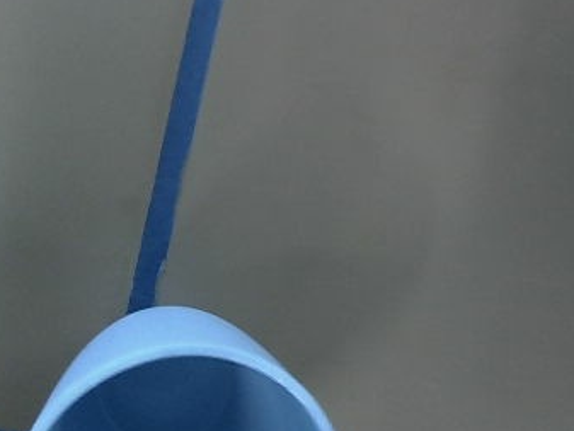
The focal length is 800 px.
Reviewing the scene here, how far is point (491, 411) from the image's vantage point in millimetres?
315

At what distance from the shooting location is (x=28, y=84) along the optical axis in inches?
10.57

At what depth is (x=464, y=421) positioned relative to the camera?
314mm

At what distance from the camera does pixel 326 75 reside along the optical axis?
0.284 metres

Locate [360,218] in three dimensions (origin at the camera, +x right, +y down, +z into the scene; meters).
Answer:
(0.027, 0.001, 0.295)

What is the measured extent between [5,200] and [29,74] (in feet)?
0.145

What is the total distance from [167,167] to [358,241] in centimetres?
7.5

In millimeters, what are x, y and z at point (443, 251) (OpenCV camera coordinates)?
(59, 13, 302)

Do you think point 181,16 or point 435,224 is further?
point 435,224

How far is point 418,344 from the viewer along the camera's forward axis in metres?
0.306

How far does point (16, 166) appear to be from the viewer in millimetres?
272

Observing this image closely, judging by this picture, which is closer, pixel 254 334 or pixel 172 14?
pixel 172 14

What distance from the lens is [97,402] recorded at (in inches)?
11.34

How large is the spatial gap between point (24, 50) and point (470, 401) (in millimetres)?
210

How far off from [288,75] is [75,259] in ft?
0.327

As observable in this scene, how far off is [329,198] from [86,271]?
91 millimetres

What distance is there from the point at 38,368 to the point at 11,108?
3.66 inches

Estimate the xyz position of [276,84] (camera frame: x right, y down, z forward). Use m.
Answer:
(-0.004, -0.047, 0.282)

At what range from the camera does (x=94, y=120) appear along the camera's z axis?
0.274 meters

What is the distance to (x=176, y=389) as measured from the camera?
0.963 feet

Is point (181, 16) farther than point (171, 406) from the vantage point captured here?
No
